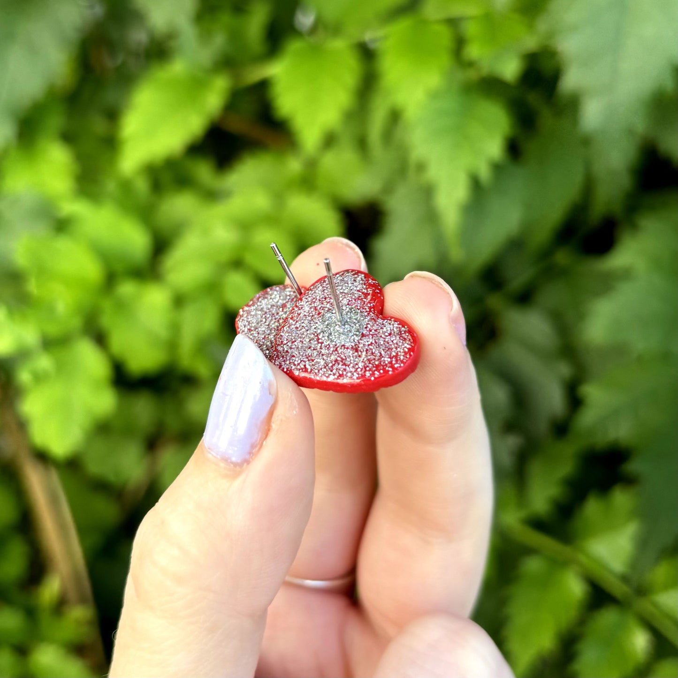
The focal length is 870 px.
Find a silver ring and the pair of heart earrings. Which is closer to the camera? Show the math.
Silver ring: pixel (325, 583), depth ~ 15.6 cm
Pair of heart earrings: pixel (330, 332), depth ~ 11.4 cm
Compare the depths: 11.4 < 15.6
Answer: pair of heart earrings
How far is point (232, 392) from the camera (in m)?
0.106
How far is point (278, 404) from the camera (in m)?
0.105
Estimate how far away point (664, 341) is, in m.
0.151
